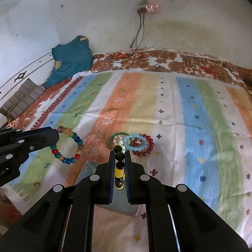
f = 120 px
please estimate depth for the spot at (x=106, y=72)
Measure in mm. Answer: 743 mm
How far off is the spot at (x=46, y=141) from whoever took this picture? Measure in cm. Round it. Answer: 11 cm
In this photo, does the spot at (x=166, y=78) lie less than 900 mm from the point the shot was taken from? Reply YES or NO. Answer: YES
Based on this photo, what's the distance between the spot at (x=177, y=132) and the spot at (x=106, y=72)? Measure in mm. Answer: 624 mm
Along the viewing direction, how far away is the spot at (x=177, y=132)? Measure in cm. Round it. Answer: 35 cm
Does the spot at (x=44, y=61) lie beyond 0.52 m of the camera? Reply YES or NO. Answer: YES
